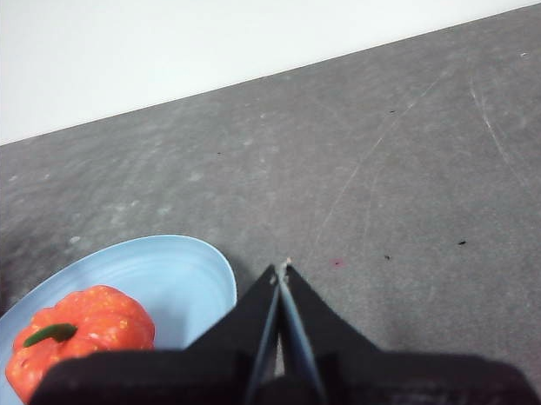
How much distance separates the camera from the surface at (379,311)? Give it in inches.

Its depth is about 9.7 inches.

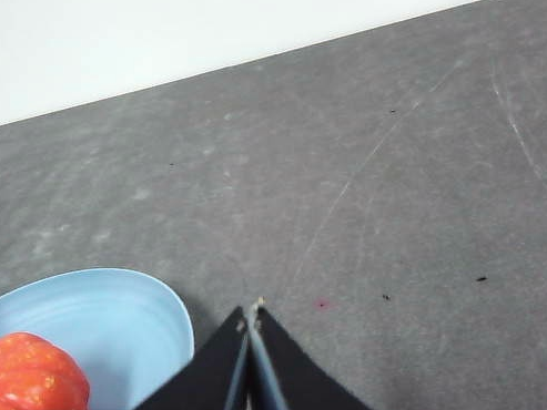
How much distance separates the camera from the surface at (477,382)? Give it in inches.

Its depth is about 9.0 inches.

